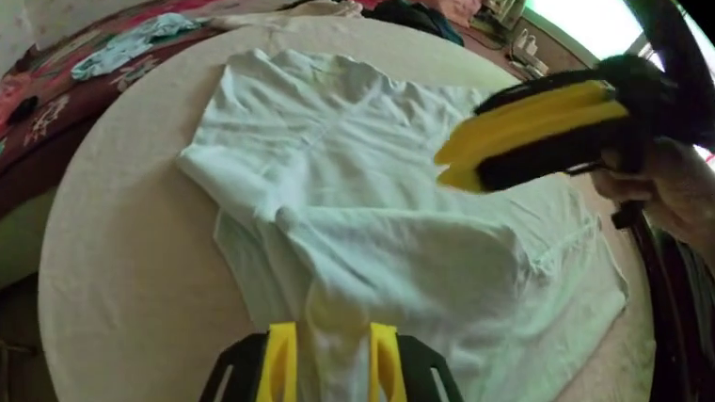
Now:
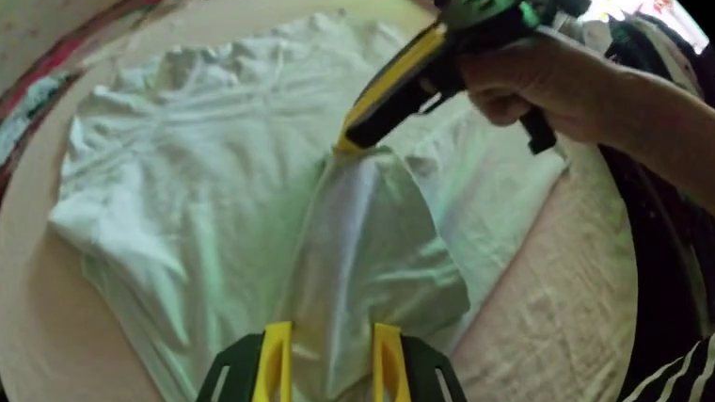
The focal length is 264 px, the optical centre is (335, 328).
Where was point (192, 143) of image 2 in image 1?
[366, 166]
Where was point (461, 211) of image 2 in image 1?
[555, 325]
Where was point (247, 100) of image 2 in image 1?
[418, 149]
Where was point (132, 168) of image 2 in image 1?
[299, 157]
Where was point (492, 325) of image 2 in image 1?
out of view
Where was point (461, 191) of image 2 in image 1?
[558, 308]
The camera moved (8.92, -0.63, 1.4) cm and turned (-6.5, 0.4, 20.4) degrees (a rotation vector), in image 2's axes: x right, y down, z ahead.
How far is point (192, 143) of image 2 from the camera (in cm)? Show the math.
In image 1: (366, 166)
Lens distortion: too large to triangulate
Depth by eye ≈ 16.7 cm
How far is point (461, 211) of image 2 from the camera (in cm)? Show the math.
In image 1: (555, 325)
Lens distortion: too large to triangulate
Depth by eye ≈ 17.7 cm
